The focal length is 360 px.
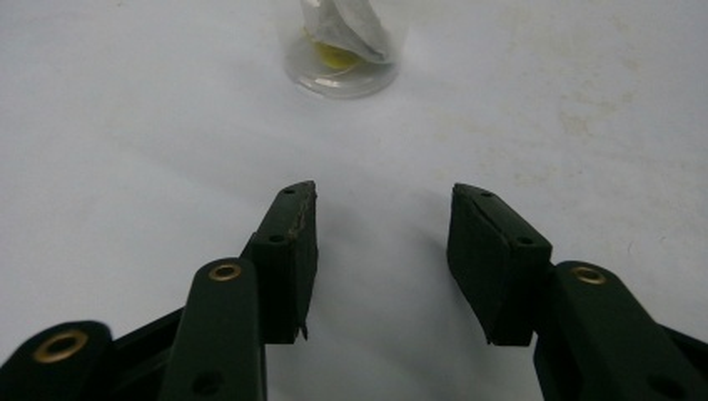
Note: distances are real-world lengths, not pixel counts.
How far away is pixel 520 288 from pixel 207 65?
14.3cm

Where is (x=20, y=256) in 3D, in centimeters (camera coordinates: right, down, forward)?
(-9.9, 1.6, 10.8)

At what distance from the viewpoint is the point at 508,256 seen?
0.225 feet

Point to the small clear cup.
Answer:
[343, 50]

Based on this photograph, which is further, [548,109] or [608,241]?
[548,109]

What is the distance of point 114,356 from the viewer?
0.06 meters

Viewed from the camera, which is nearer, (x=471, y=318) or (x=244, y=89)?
(x=471, y=318)

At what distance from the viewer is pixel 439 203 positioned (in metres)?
0.12

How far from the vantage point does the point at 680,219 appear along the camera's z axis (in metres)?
0.12

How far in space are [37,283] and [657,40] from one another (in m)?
0.26

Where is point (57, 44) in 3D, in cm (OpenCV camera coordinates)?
(-12.8, -6.8, 15.6)

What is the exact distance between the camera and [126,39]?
158 millimetres

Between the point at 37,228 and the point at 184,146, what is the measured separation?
0.05 metres

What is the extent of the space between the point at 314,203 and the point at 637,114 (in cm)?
13.4

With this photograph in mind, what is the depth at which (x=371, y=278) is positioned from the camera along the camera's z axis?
106 mm

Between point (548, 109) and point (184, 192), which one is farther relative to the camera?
point (548, 109)

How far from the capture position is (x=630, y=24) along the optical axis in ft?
0.56

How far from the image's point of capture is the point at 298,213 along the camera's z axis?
0.08 meters
